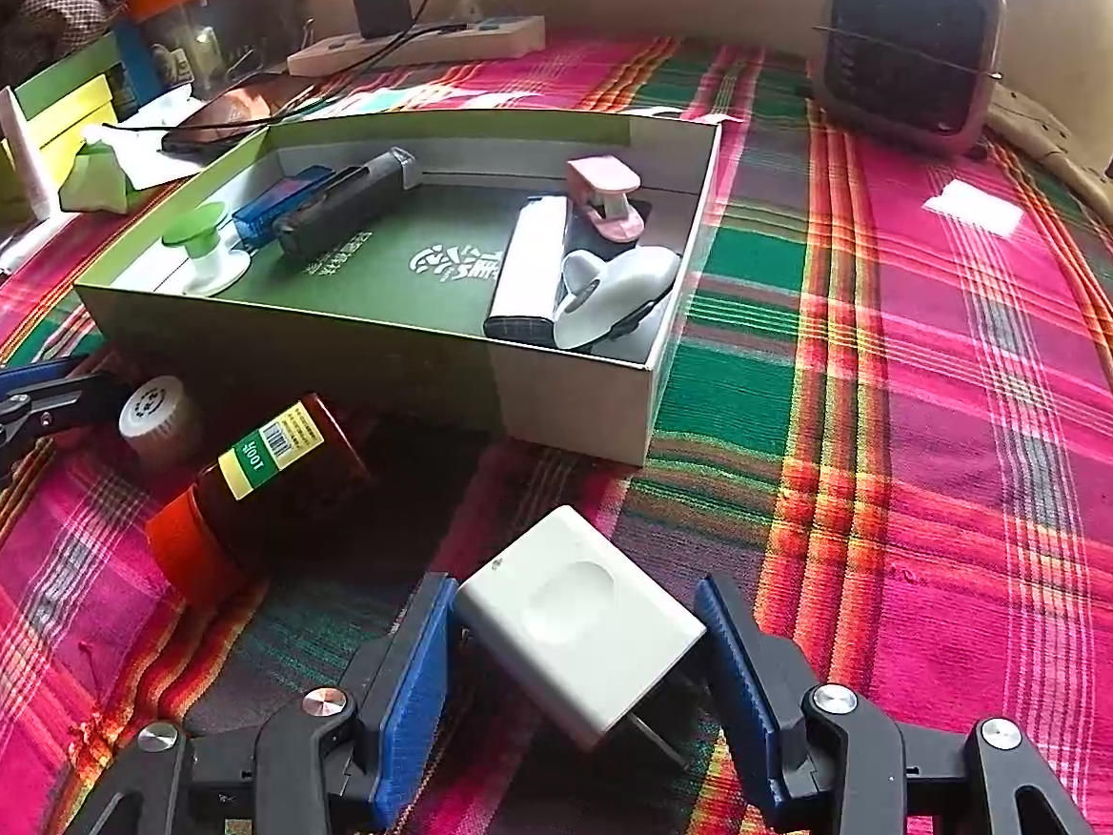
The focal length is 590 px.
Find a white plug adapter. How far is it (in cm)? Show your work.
Pixel: (576, 630)
Edge pixels: (515, 681), (631, 561)
Size in the image = sqrt((631 - 515)^2 + (681 - 561)^2) = 167 px
Real size: about 3.2 cm
Depth = focal length * real size / size in the image = 590 * 3.2 / 167 = 11.3 cm
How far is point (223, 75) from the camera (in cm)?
50.3
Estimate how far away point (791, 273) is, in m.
0.204
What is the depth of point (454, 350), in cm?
13.7
